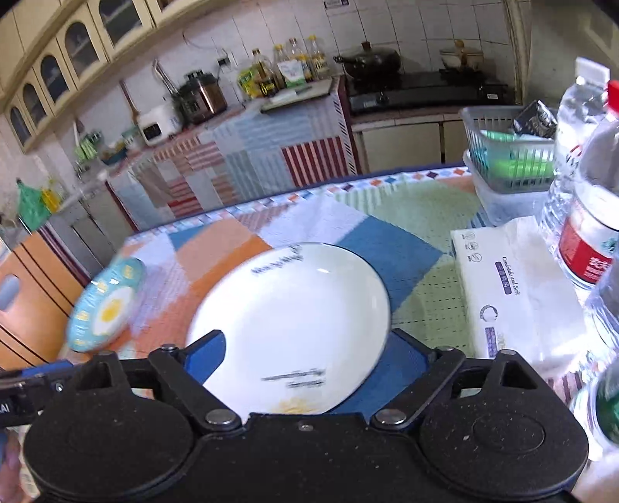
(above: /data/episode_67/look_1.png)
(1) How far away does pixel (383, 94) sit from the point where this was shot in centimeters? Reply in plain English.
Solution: Maybe 97 centimetres.
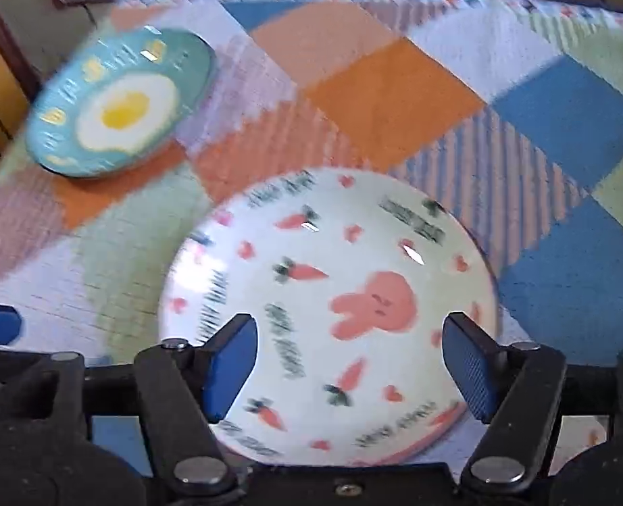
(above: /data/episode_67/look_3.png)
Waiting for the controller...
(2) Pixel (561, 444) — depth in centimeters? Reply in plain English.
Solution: 26 centimetres from the camera.
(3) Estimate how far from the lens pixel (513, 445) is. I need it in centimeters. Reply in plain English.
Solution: 6 centimetres or so.
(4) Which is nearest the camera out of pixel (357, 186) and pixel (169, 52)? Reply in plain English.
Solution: pixel (357, 186)
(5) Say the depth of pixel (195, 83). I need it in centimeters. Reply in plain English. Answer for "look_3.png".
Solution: Approximately 45 centimetres.
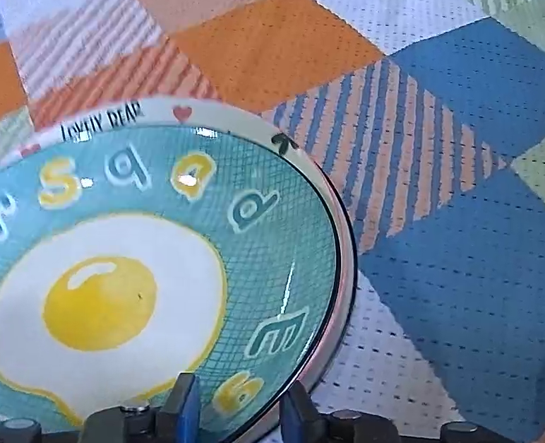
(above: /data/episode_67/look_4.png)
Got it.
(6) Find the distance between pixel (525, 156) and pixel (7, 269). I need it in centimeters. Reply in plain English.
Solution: Best guess: 30 centimetres.
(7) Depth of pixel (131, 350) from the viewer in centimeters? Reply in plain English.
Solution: Pixel (131, 350) sits about 19 centimetres away.
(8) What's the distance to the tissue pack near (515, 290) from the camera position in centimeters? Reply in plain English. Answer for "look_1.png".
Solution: It's about 18 centimetres away.
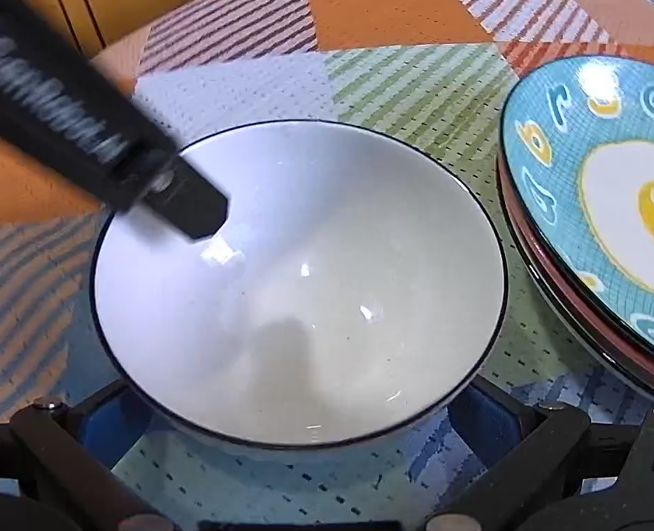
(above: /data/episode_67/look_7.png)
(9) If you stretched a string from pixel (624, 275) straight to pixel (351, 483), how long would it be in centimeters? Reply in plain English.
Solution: ~13 centimetres
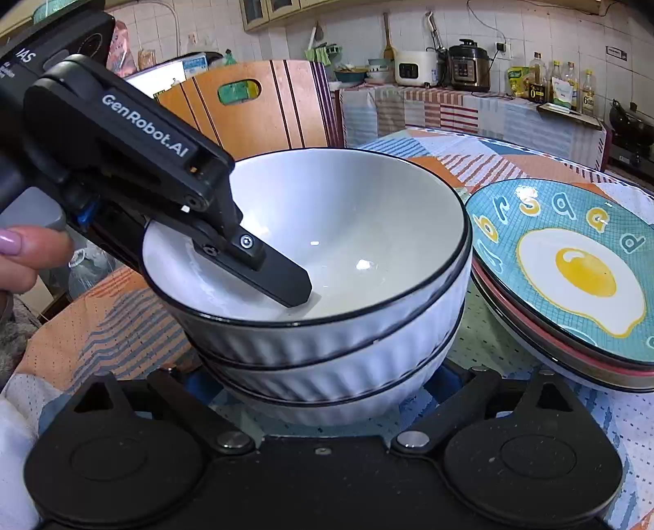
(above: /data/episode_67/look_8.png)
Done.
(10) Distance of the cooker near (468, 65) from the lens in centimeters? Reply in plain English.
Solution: Approximately 113 centimetres.
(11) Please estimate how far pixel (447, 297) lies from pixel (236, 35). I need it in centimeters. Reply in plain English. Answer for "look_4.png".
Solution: 26 centimetres
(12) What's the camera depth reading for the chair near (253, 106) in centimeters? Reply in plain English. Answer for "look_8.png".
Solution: About 56 centimetres.
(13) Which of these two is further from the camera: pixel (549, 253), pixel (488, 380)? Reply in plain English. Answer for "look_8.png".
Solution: Pixel (549, 253) is more distant.
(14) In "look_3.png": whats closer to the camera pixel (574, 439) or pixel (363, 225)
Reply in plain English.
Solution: Pixel (574, 439), by the look of it.
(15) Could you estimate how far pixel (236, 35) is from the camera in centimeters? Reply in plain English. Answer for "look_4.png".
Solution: It's about 39 centimetres away.
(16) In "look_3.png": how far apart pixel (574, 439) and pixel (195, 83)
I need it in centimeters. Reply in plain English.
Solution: Estimated: 43 centimetres.
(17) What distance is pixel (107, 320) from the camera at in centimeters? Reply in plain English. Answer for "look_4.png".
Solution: Around 20 centimetres.
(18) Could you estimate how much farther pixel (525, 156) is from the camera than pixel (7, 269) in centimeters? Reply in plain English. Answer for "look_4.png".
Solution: My estimate is 8 centimetres.
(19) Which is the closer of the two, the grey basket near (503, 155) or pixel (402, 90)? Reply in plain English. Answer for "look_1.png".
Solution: the grey basket near (503, 155)
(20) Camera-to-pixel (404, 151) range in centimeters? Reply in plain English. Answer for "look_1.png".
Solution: Roughly 107 centimetres.
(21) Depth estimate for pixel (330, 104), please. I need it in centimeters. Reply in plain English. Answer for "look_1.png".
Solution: The camera is 97 centimetres from pixel (330, 104).
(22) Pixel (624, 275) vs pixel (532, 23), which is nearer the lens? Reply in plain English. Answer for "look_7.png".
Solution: It's pixel (624, 275).
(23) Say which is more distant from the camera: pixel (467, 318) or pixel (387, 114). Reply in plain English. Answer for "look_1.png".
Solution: Pixel (387, 114) lies farther out.
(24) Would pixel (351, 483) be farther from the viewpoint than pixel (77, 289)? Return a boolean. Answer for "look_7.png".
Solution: false
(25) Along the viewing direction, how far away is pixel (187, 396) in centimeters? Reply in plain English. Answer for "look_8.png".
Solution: Around 7 centimetres.
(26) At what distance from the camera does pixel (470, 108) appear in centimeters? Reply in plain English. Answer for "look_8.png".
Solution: About 108 centimetres from the camera.
